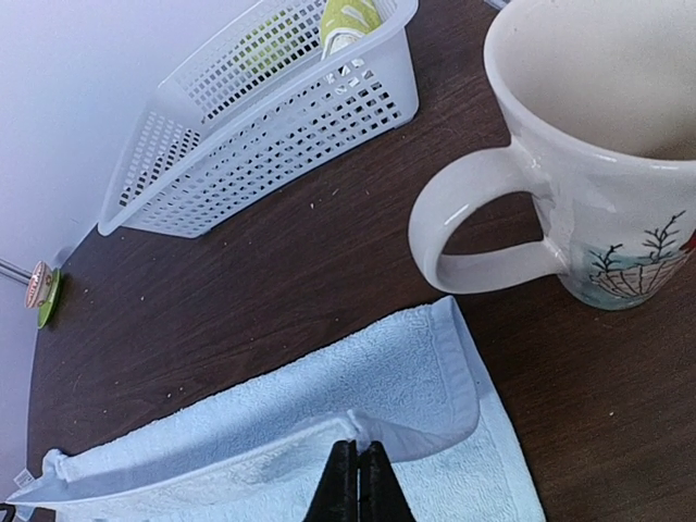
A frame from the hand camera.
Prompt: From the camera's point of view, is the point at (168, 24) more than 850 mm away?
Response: No

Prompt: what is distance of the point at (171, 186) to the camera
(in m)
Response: 0.270 m

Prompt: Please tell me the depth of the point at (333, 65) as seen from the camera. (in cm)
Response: 19.5 cm

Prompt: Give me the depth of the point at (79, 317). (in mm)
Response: 516 mm

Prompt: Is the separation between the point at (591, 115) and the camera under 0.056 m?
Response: No

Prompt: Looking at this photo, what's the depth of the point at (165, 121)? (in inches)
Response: 16.2 in

